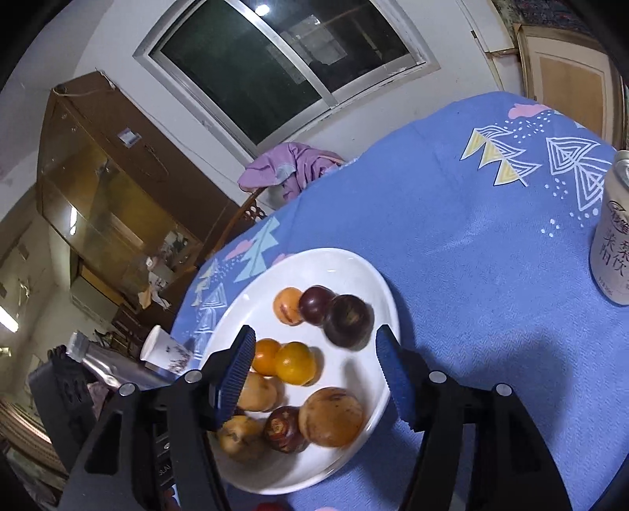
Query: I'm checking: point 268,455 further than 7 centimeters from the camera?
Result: Yep
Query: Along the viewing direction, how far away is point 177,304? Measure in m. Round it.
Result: Close to 1.25 meters.
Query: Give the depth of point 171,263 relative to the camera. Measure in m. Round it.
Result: I'd say 1.33 meters.
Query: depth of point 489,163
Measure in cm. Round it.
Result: 21 centimeters.
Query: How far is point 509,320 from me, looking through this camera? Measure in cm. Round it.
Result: Its depth is about 13 centimeters.
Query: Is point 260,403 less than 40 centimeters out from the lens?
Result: Yep
